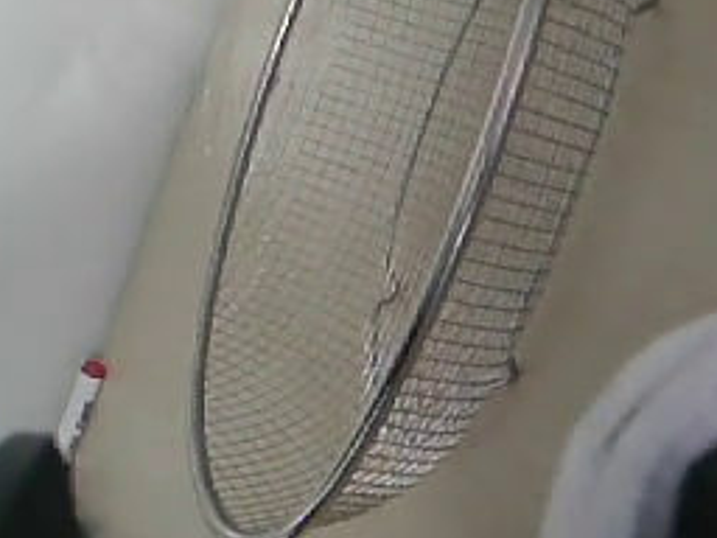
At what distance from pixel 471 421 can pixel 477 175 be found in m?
0.134

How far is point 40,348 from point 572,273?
1.787ft

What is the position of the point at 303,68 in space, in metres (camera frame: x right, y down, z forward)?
(-0.024, -0.089, 0.607)

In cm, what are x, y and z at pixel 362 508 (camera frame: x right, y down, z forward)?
(0.1, 7.4, 43.3)

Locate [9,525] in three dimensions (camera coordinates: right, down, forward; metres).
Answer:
(-0.024, 0.018, 0.099)

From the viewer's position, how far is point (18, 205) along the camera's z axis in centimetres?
86.5

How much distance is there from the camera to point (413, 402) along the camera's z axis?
0.392 meters

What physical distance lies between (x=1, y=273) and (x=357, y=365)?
15.96 inches

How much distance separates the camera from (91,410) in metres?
0.916

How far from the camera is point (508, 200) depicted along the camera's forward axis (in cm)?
38.0

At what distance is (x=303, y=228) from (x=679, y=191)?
8.71 inches

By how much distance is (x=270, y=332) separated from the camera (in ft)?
1.869

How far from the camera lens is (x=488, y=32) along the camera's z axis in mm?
527

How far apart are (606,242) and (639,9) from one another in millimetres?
77

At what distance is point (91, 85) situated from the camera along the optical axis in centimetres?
85.8

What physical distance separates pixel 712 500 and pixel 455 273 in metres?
0.267

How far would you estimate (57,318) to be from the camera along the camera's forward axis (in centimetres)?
90.7

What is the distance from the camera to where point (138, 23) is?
85.7cm
